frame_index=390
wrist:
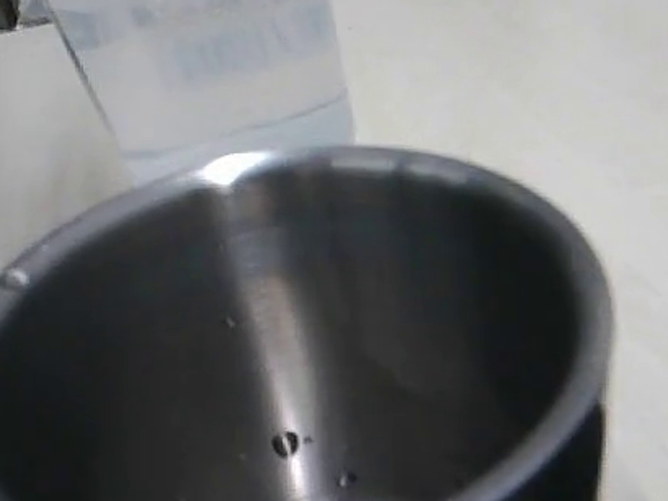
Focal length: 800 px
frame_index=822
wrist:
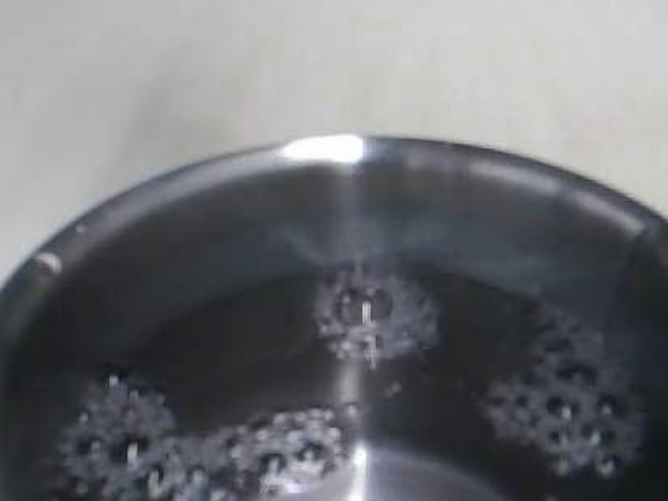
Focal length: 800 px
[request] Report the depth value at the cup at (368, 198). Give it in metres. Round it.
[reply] 0.14
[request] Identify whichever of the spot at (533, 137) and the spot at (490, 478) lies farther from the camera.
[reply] spot at (533, 137)
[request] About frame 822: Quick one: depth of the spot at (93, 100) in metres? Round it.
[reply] 0.30
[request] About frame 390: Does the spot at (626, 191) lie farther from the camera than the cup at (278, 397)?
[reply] yep
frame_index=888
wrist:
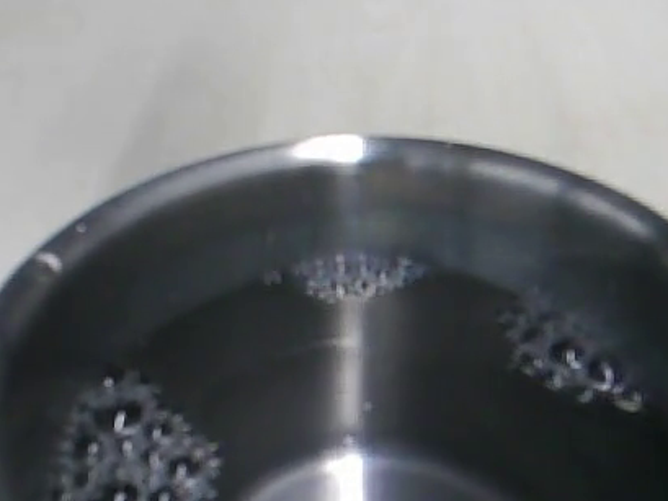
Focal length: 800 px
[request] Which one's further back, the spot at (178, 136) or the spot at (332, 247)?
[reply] spot at (178, 136)
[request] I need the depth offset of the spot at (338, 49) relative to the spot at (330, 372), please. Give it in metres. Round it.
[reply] 0.19
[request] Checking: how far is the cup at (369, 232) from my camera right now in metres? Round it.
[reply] 0.14
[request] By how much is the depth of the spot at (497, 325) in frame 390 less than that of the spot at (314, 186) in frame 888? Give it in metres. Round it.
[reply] 0.03
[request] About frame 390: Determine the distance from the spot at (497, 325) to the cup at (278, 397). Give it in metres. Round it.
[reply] 0.04
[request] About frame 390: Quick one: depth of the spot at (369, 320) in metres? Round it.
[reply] 0.12
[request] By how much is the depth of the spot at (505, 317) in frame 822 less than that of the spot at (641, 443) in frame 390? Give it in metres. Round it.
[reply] 0.04
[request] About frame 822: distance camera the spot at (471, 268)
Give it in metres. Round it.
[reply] 0.13
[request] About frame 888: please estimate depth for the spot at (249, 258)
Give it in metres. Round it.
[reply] 0.14
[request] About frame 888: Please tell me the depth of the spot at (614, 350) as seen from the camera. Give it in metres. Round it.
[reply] 0.12
